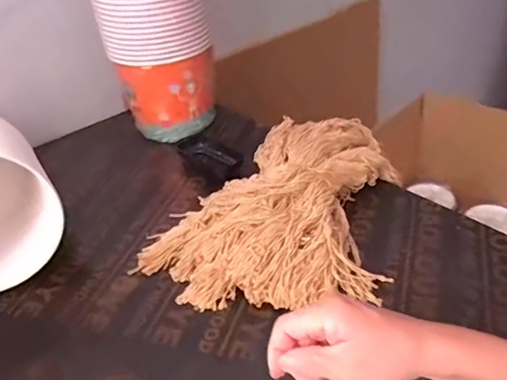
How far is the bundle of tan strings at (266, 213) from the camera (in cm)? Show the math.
Opposite edges: (132, 271), (373, 273)
Physical size: about 30.3 cm
Size in the image = sqrt((373 - 132)^2 + (273 - 271)^2) = 241 px
Focal length: about 480 px
Distance from the camera = focal length * physical size / size in the image = 480 * 30.3 / 241 = 60.3 cm
